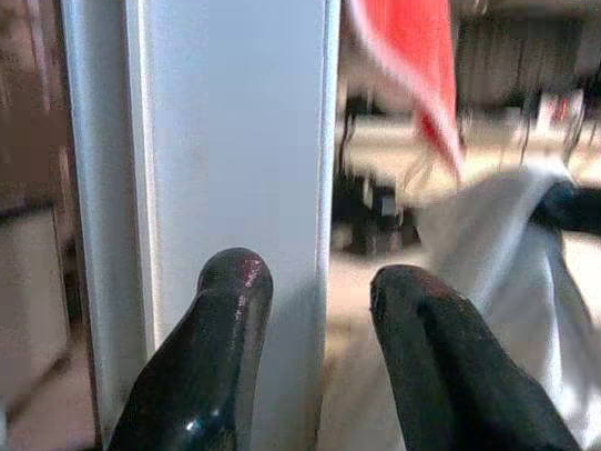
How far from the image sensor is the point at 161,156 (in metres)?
0.321

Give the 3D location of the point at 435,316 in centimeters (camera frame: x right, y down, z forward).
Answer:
(2.2, 1.5, 7.4)

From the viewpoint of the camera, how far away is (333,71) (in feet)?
1.082

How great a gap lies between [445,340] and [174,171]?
0.941 ft

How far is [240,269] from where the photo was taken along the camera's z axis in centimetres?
8.8

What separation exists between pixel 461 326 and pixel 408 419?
1.8 centimetres

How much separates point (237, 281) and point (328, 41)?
28.1 centimetres

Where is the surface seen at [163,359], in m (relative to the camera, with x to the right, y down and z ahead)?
(-0.020, 0.019, 0.064)

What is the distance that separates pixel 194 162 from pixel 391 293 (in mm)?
262

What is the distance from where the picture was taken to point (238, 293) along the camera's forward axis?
0.078 metres

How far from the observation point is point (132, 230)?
13.28 inches

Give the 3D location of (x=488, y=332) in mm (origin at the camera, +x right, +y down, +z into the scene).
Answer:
(29, 17, 71)

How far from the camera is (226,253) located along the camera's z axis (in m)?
0.099

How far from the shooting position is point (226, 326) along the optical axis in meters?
0.069

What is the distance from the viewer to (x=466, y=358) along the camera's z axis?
0.065 meters

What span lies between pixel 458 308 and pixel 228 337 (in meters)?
0.038

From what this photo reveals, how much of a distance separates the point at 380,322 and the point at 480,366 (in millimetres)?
35

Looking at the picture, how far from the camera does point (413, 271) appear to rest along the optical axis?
0.307 ft
